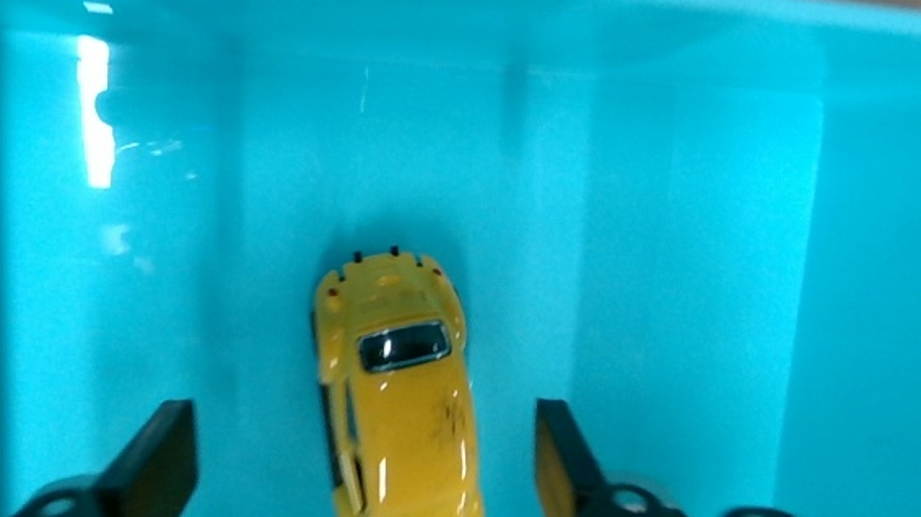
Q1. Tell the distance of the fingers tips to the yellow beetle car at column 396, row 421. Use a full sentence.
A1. Right now, the yellow beetle car at column 396, row 421 is 11 mm from the gripper tips.

